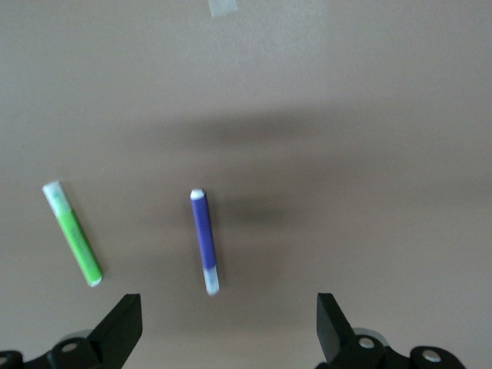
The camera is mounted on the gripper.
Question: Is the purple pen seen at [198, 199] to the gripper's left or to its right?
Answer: The side of the gripper that the purple pen seen at [198, 199] is on is the left.

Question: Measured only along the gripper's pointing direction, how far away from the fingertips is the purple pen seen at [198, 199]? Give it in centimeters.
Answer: Ignoring sideways offset, the purple pen seen at [198, 199] is ahead of the fingertips along the gripper's axis by 15.8 cm.

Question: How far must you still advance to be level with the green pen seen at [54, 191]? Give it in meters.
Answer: To be level with the green pen seen at [54, 191], the gripper must still advance 0.161 m.

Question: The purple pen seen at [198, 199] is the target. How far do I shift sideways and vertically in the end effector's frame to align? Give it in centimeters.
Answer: The in-plane displacement from the gripper axis to the purple pen seen at [198, 199] amounts to 4.3 cm to the left and 3.6 cm up.

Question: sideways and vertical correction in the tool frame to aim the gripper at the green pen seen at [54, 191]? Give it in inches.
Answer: In the gripper frame, pointing the fingers straight at the green pen seen at [54, 191] calls for a shift of 7.9 in to the left and 1.7 in up.

